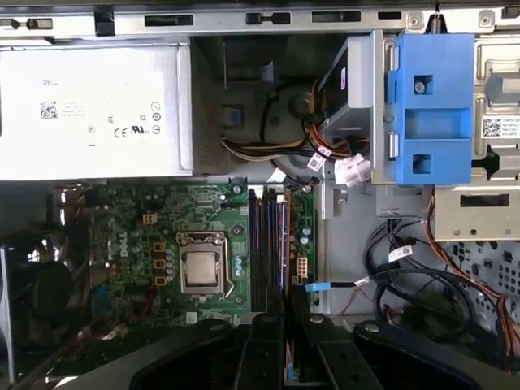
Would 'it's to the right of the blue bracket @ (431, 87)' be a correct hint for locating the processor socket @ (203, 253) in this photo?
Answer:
No.
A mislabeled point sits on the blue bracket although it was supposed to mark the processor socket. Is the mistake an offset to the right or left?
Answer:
Right.
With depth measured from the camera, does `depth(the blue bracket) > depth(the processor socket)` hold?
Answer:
No.
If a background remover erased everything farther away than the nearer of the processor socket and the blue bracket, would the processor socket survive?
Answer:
No.
